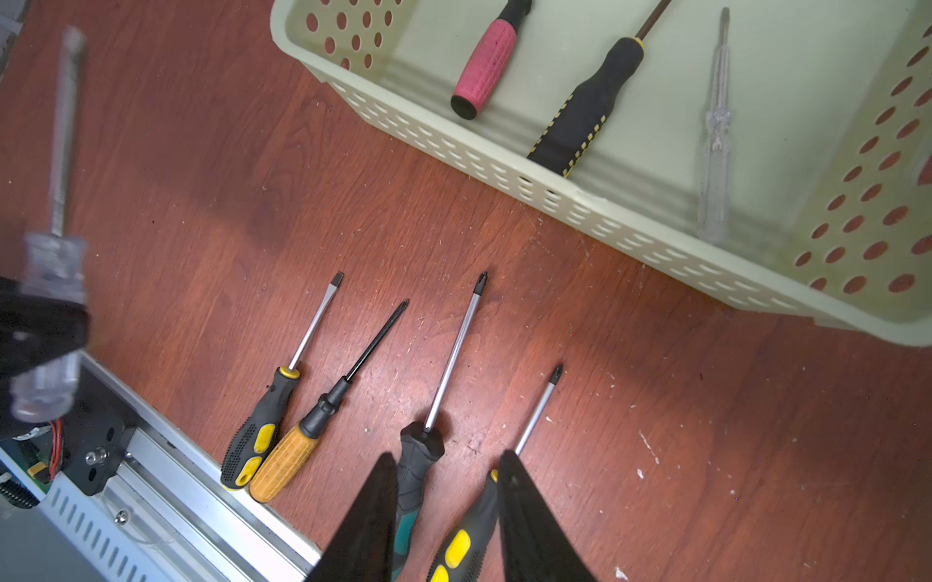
Give me the side offset to the pink-handled screwdriver located at column 484, row 60, measured from the fingertips. I need it in inches.
0.7 in to the right or so.
Lateral offset, tool tip to the black-and-yellow screwdriver located at column 585, row 111 in inches?
Just about 2.8 in to the right.
how far do the fingers have to go forward to get to the pink-handled screwdriver located at column 484, row 60
I need it in inches.
Around 6.7 in to go.
Give the along-axis distance from the fingertip plane to the black-and-yellow screwdriver located at column 585, row 111. I need it in inches.
The black-and-yellow screwdriver located at column 585, row 111: 5.5 in.
